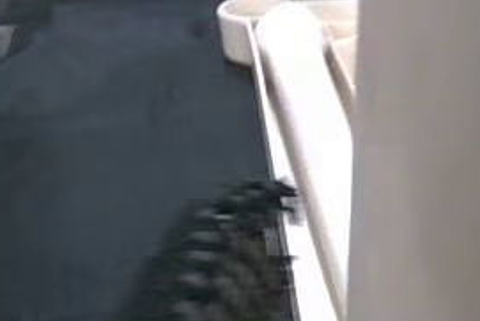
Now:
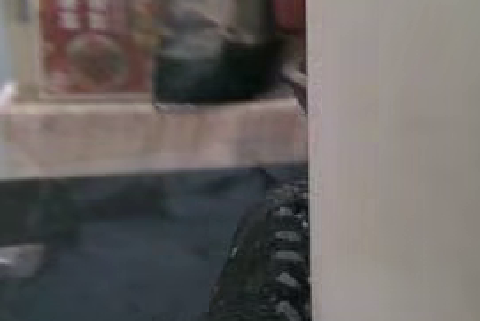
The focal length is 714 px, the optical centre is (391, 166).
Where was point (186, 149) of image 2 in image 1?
out of view
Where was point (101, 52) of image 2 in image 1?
out of view
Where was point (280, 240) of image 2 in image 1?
on the gripper
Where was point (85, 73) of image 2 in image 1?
out of view
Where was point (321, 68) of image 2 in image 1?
moved
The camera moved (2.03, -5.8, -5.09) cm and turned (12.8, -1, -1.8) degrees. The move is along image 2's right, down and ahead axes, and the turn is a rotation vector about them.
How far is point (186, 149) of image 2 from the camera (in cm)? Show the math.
Same point in image 1: out of view, so can't triangulate
Depth ≈ 106.9 cm
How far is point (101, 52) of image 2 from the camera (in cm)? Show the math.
Same point in image 1: out of view, so can't triangulate
Depth ≈ 103.2 cm
